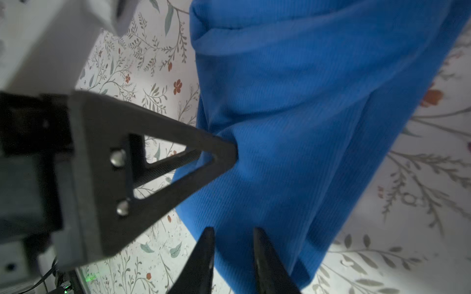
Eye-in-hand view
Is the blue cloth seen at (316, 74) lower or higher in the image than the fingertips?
higher
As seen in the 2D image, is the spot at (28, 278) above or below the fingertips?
below
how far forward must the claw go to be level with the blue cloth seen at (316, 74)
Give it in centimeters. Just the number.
3.9
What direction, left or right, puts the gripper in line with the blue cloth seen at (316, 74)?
right
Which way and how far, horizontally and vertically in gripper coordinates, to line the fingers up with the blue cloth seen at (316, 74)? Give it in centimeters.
right: 4.9, up: 7.8
